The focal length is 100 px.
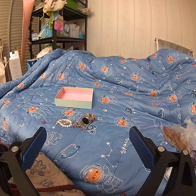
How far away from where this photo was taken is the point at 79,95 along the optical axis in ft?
2.088

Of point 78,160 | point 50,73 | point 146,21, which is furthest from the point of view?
point 146,21

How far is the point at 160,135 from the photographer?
0.374 meters

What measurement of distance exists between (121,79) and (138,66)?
20.2 cm

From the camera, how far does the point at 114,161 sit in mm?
280

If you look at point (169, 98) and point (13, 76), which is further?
point (13, 76)

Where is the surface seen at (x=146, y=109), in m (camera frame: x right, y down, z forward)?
(0.264, 0.062, 0.514)

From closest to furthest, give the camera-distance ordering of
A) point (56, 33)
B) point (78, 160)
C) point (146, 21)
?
point (78, 160)
point (56, 33)
point (146, 21)

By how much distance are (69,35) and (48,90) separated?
0.998 m

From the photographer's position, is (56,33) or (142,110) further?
(56,33)

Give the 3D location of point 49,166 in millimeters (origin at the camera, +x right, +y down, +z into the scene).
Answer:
(-131, 198, 219)

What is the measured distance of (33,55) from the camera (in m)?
1.121

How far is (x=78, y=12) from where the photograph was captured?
1.099 metres

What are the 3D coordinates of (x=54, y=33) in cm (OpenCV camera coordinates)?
(-44.3, -69.5, 86.2)

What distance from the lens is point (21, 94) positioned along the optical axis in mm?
577

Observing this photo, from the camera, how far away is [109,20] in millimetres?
1269

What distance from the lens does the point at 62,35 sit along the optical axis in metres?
1.020

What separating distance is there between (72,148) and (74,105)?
251 millimetres

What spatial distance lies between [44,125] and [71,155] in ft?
0.603

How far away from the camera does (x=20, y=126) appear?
0.339 metres

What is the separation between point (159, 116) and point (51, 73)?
784 millimetres

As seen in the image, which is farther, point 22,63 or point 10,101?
point 22,63

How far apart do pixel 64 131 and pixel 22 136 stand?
0.626 feet
